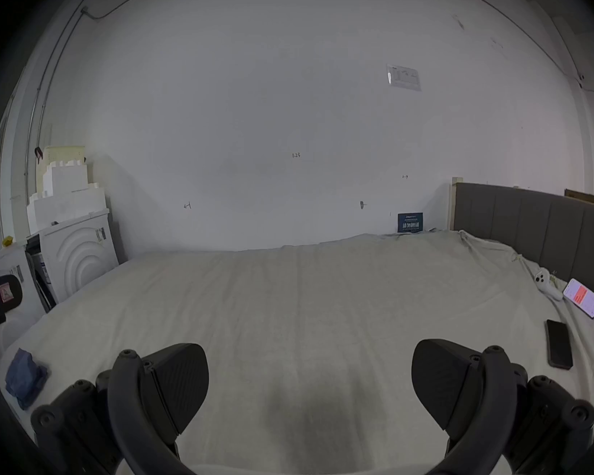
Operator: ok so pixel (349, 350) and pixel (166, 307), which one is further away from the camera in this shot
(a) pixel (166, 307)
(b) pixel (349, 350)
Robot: a
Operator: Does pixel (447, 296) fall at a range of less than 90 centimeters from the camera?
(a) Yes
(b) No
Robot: a
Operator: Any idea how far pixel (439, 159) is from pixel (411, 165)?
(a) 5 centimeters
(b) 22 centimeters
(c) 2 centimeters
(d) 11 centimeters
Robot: b
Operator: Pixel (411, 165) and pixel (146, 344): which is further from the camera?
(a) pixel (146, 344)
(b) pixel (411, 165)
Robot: b
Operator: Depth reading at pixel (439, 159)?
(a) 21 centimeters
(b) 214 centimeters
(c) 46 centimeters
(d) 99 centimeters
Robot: d
